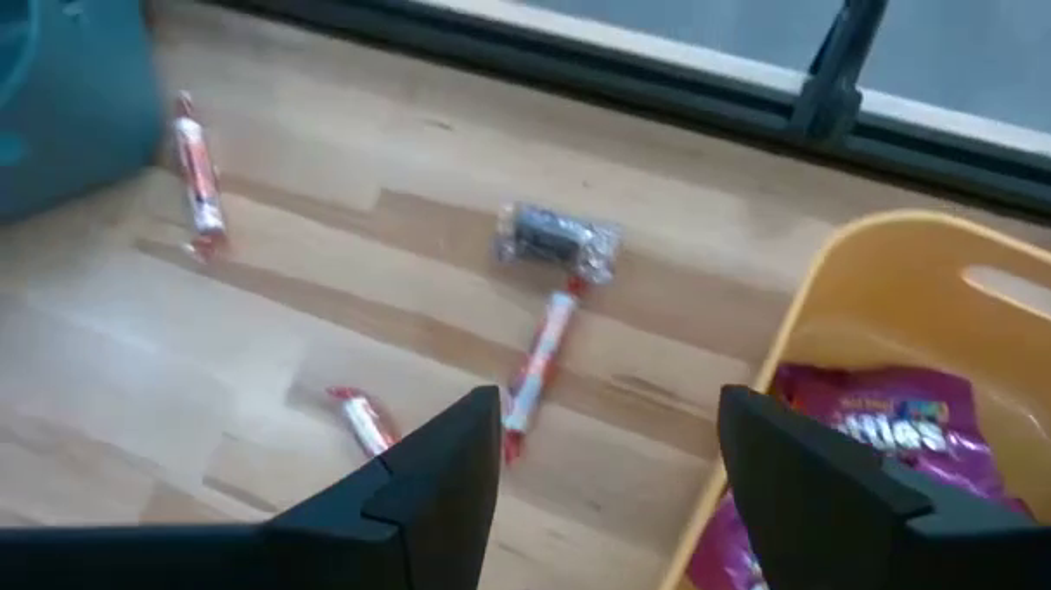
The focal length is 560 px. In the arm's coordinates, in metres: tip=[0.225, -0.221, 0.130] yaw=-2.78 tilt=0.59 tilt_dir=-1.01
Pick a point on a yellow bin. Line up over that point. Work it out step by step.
Yellow bin: pixel (901, 279)
Going straight down, the gripper lands at: (631, 425)
Offset right in the image ≈ 0.098 m
Offset up in the image ≈ 0.050 m
Image right, in the arm's axes = (cos(yaw), sin(yaw)) = (cos(-2.78), sin(-2.78)) = (-0.935, -0.354)
Image up, in the arm's axes = (-sin(yaw), cos(yaw)) = (0.354, -0.935)
Move = offset right × image right + offset up × image up = 0.098 × (-0.935, -0.354) + 0.050 × (0.354, -0.935) = (-0.074, -0.081) m
New position = tip + move = (0.225, -0.221) + (-0.074, -0.081) = (0.151, -0.302) m
Distance to move = √((-0.074)² + (-0.081)²) = 0.110 m
Lined up to begin with (within 0.02 m)? 0.110 ≥ 0.02, so no
